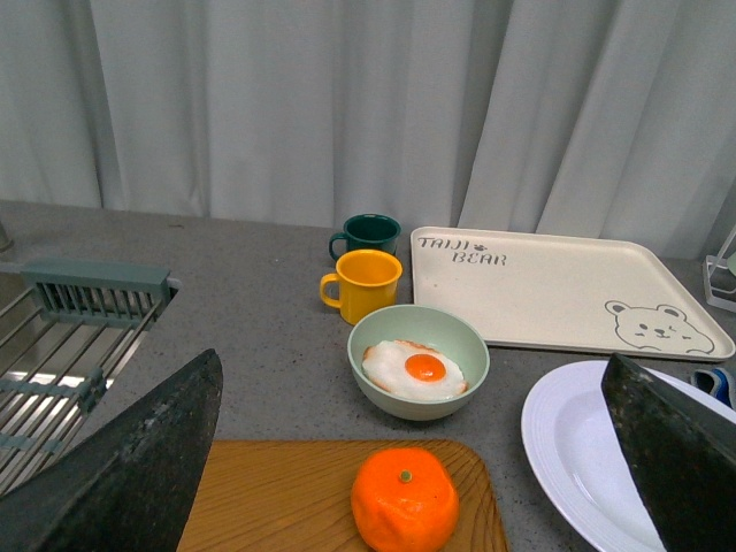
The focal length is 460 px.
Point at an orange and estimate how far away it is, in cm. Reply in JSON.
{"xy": [405, 499], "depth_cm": 29.5}
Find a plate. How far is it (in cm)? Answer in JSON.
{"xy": [576, 450], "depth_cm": 40.6}
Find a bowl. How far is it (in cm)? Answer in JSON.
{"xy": [416, 406], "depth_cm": 38.4}
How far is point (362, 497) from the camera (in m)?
0.305
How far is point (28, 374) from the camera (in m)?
0.550
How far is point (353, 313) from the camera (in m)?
0.536
